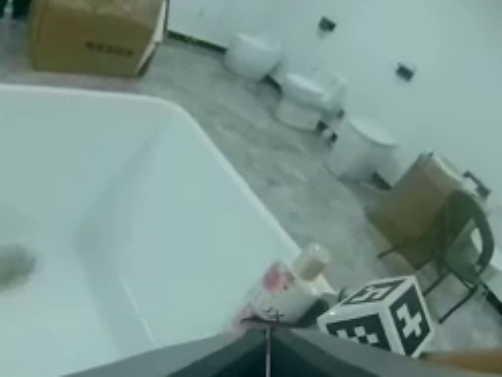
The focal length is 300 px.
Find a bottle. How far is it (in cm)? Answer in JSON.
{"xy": [285, 289], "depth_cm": 31.6}
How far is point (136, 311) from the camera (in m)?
0.783
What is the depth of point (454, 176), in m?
2.030
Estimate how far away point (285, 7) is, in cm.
373.5
